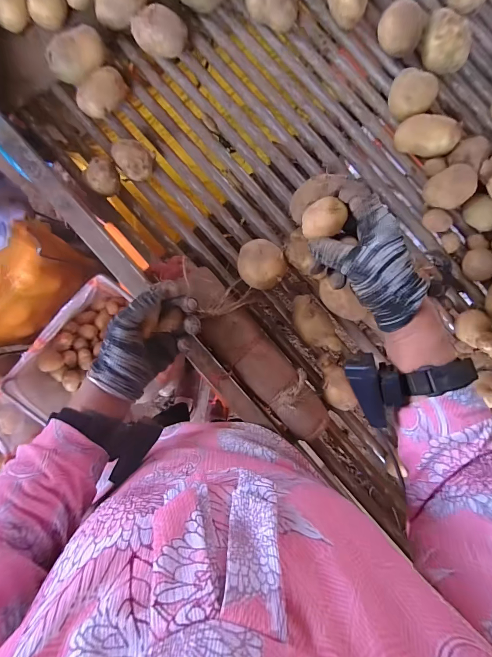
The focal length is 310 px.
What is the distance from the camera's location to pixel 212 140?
47.5 cm

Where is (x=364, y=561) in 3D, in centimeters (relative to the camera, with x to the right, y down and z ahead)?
(7.0, 13.7, 18.2)

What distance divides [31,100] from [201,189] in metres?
0.275

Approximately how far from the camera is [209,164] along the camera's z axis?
471 millimetres

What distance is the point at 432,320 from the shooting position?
0.910 ft

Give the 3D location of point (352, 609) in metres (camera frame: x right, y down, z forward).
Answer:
(0.052, 0.137, 0.152)

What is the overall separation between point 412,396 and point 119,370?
30.0cm

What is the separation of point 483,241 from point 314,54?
387mm

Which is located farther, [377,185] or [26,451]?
[377,185]

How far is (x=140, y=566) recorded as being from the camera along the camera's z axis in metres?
0.176

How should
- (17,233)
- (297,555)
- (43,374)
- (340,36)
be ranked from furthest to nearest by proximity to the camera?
(43,374) > (17,233) > (340,36) > (297,555)

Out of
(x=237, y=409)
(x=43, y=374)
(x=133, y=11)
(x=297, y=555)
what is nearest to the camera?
(x=297, y=555)

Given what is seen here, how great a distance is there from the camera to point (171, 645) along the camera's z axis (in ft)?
0.433

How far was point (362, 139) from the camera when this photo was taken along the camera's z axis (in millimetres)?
486

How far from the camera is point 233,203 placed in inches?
18.56

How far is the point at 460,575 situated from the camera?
8.36 inches

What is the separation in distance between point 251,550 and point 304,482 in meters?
0.083

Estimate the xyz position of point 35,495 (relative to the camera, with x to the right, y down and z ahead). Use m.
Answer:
(-0.182, 0.144, 0.269)

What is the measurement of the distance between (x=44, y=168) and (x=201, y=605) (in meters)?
0.494

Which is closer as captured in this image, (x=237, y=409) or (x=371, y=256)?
(x=371, y=256)

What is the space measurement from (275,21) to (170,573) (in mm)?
651

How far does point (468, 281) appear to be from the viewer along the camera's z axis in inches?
18.90

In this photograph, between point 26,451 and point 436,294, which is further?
point 436,294
